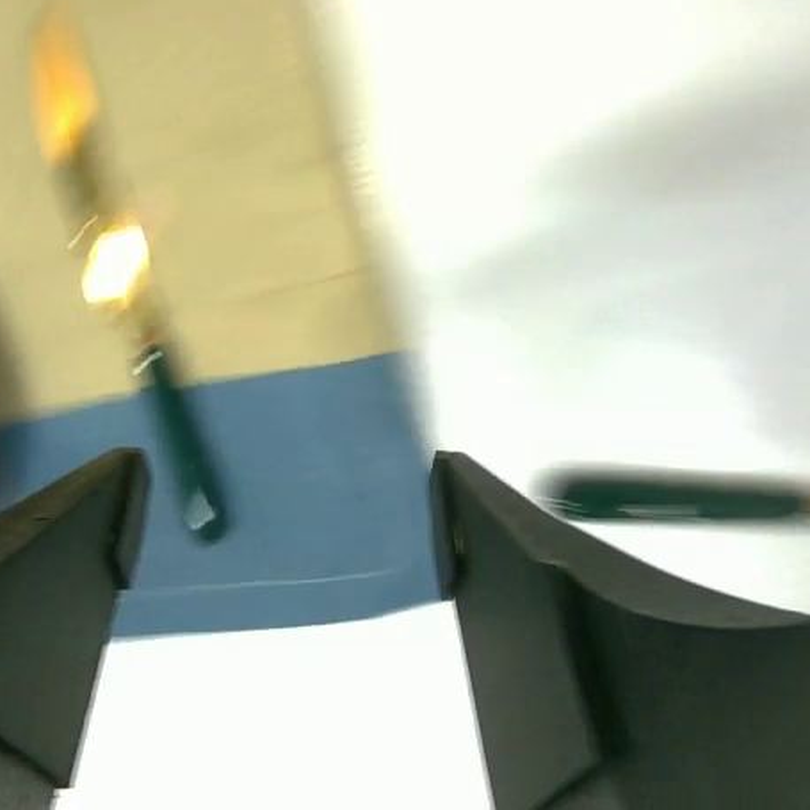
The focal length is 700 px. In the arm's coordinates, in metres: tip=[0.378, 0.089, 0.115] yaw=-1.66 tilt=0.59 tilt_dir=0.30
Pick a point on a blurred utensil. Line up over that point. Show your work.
Blurred utensil: at (689, 495)
Going straight down, the gripper lands at: (371, 343)
Offset right in the picture ~ 0.108 m
Offset up in the picture ~ -0.046 m
Picture right, in the arm's axes = (cos(yaw), sin(yaw)) = (cos(-1.66), sin(-1.66)) = (-0.089, -0.996)
Picture up, in the arm's axes = (-sin(yaw), cos(yaw)) = (0.996, -0.089)
Move = offset right * picture right + offset up * picture up = 0.108 * (-0.089, -0.996) + (-0.046) * (0.996, -0.089) = (-0.055, -0.103) m
New position = tip + move = (0.378, 0.089) + (-0.055, -0.103) = (0.323, -0.014) m
Length of the move = sqrt((-0.055)**2 + (-0.103)**2) = 0.117 m
Lined up already (within 0.02 m)? 0.117 >= 0.02, so no
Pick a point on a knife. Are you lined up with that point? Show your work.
Knife: at (184, 445)
Going straight down, the gripper lands at: (371, 343)
Offset right in the picture ~ -0.070 m
Offset up in the picture ~ -0.043 m
Picture right, in the arm's axes = (cos(yaw), sin(yaw)) = (cos(-1.66), sin(-1.66)) = (-0.089, -0.996)
Picture up, in the arm's axes = (-sin(yaw), cos(yaw)) = (0.996, -0.089)
Move = offset right * picture right + offset up * picture up = -0.070 * (-0.089, -0.996) + (-0.043) * (0.996, -0.089) = (-0.037, 0.074) m
New position = tip + move = (0.378, 0.089) + (-0.037, 0.074) = (0.341, 0.163) m
Length of the move = sqrt((-0.037)**2 + 0.074**2) = 0.083 m
Lined up (within 0.02 m)? 0.083 >= 0.02, so no
